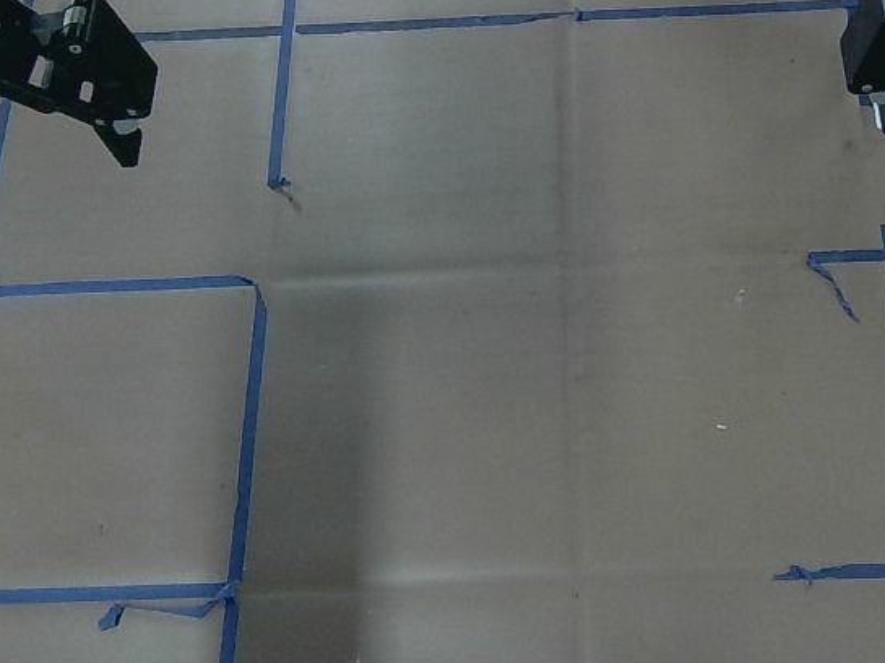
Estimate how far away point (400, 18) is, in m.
0.991
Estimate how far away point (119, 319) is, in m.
0.891
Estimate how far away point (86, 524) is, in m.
0.824
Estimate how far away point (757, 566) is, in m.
0.781
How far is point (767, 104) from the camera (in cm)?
93.8
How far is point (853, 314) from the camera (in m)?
0.858
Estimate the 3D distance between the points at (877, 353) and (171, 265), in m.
0.553
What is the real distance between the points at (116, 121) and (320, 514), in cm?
37.1
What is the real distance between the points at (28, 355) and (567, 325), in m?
0.416
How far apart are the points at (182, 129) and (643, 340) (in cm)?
43.0
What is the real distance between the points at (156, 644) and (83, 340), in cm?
24.6
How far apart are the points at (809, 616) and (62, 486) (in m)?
0.543
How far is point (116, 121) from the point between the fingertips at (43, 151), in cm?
6.3
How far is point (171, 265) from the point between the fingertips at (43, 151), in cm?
34.0
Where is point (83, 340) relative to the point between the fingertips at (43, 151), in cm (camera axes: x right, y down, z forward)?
-10.6, 11.0, 31.0
